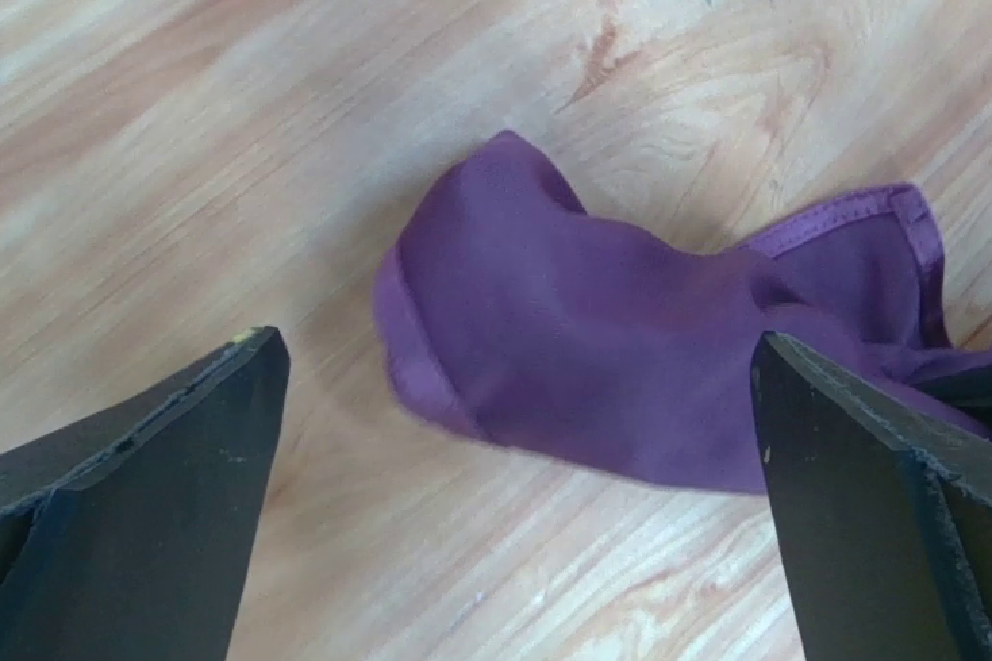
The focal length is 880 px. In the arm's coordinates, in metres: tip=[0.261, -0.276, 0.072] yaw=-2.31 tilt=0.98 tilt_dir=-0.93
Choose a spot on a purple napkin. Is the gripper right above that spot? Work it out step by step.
Purple napkin: pixel (568, 331)
Going straight down, the gripper lands at: (460, 344)
Offset right in the picture ≈ 0.021 m
Offset up in the picture ≈ 0.003 m
Picture right, in the arm's axes = (cos(yaw), sin(yaw)) = (cos(-2.31), sin(-2.31)) = (-0.674, -0.739)
Picture up, in the arm's axes = (-sin(yaw), cos(yaw)) = (0.739, -0.674)
Move = offset right × picture right + offset up × picture up = 0.021 × (-0.674, -0.739) + 0.003 × (0.739, -0.674) = (-0.012, -0.018) m
New position = tip + move = (0.261, -0.276) + (-0.012, -0.018) = (0.249, -0.294) m
Length of the move = √((-0.012)² + (-0.018)²) = 0.022 m
Lined up (within 0.02 m)? 0.022 ≥ 0.02, so no
